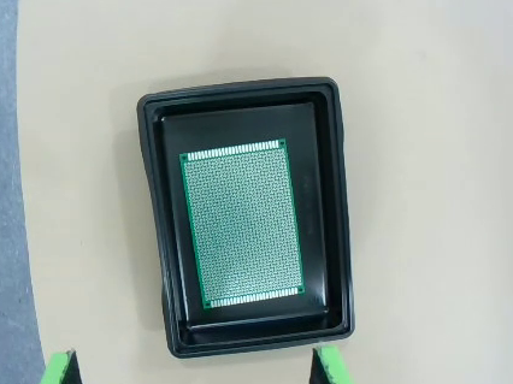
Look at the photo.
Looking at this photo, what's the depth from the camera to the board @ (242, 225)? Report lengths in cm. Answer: It's about 32.4cm away.
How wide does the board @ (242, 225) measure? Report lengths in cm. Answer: I'd say 7.9cm.
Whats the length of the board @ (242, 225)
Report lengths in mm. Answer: I make the board @ (242, 225) about 119mm.
